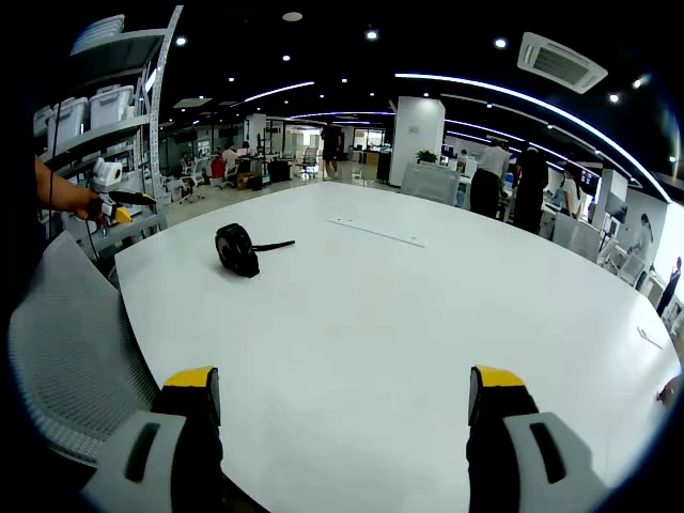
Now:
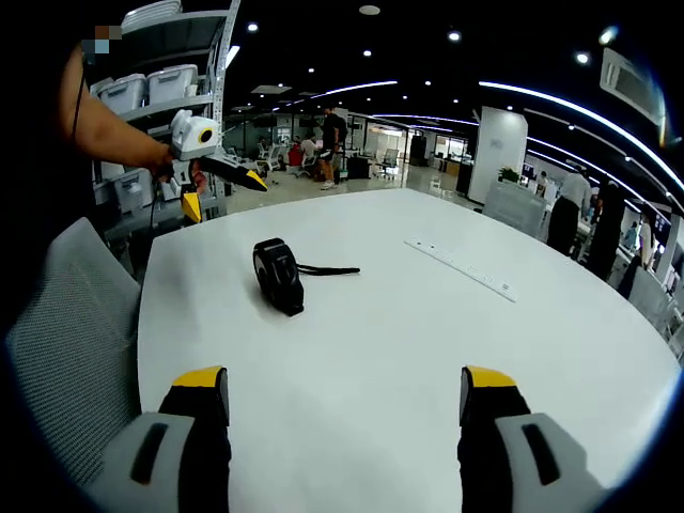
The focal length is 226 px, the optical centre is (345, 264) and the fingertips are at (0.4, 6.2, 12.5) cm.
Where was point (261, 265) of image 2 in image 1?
[224, 243]
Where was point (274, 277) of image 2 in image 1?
[236, 250]
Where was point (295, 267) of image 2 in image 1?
[250, 242]
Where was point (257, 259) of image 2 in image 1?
[220, 240]
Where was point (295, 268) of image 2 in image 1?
[250, 243]
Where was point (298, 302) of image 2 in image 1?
[255, 266]
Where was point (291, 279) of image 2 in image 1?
[248, 250]
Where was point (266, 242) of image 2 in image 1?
[226, 226]
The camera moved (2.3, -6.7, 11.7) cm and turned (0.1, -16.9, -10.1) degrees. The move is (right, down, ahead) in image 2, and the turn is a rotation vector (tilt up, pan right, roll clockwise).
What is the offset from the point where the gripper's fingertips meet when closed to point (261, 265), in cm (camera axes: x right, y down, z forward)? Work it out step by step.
Same point in image 1: (224, 243)
Lens distortion: too large to triangulate
Depth by eye ≈ 30.8 cm
Right of the camera ≈ -12.1 cm
Down from the camera ≈ 0.2 cm
Offset = (right, down, depth) − fingertips = (-12.1, 0.2, 30.8) − (0.4, 6.2, 12.5) = (-12.5, -6.0, 18.3) cm
Between the fingers? no
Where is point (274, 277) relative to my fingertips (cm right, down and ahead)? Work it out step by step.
Same point in image 1: (236, 250)
Lens distortion: too large to triangulate
Depth by eye ≈ 29.3 cm
Right of the camera ≈ -9.6 cm
Down from the camera ≈ 1.8 cm
Offset = (right, down, depth) − fingertips = (-9.6, 1.8, 29.3) − (0.4, 6.2, 12.5) = (-10.0, -4.4, 16.8) cm
Between the fingers? no
